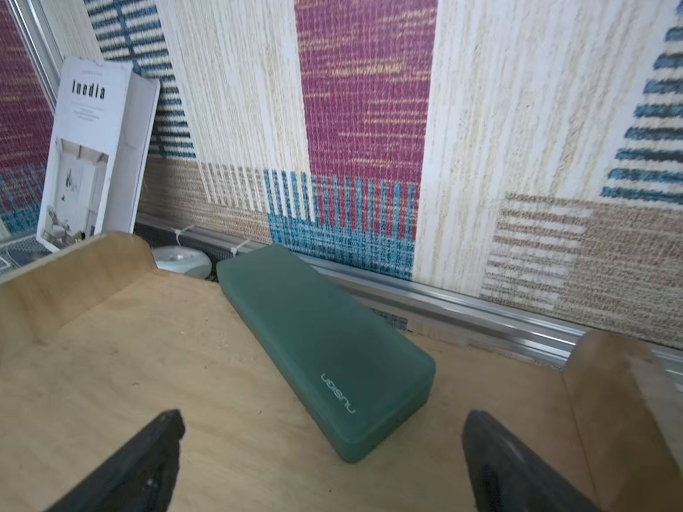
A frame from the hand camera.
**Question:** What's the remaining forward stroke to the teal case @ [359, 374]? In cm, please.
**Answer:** approximately 6.3 centimetres

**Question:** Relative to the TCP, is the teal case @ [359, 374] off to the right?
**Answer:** yes

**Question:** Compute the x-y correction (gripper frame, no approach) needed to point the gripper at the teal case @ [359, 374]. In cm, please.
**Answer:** right: 1.9 centimetres, then down: 4.3 centimetres

